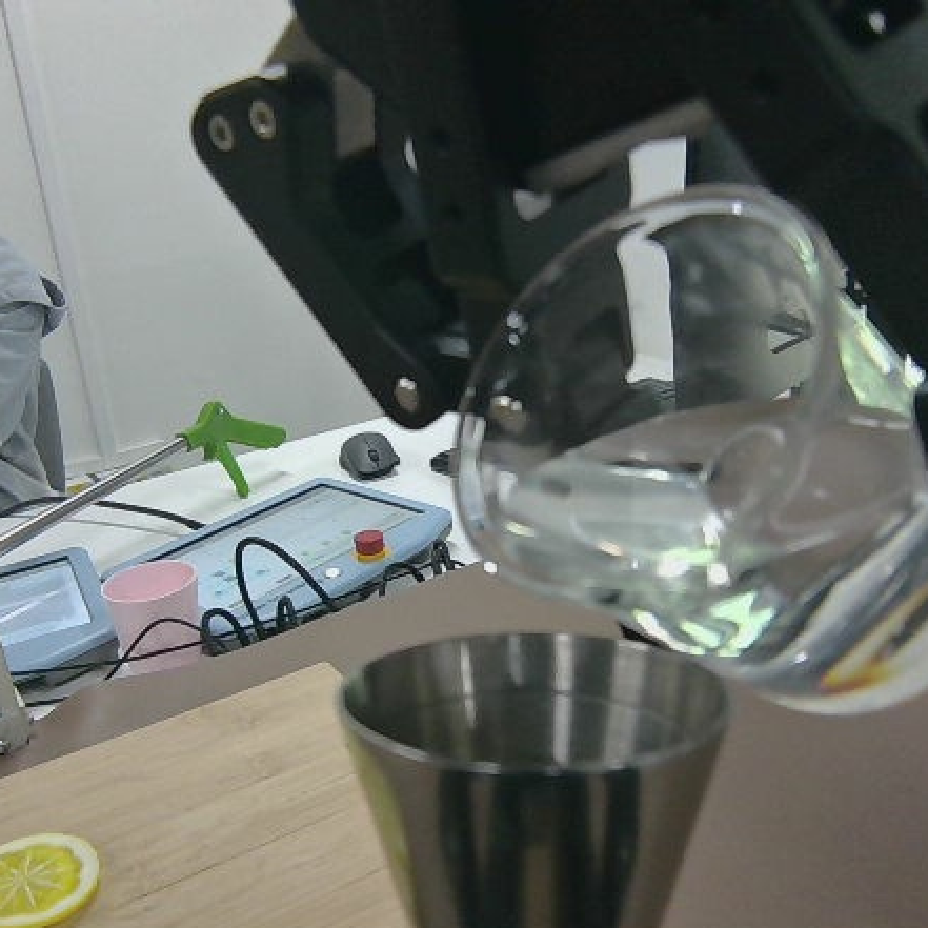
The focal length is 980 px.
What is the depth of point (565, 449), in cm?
15.9
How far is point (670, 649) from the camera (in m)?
0.150
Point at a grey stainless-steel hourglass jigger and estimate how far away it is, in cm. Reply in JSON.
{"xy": [565, 798], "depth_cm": 10.3}
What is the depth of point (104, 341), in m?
2.446
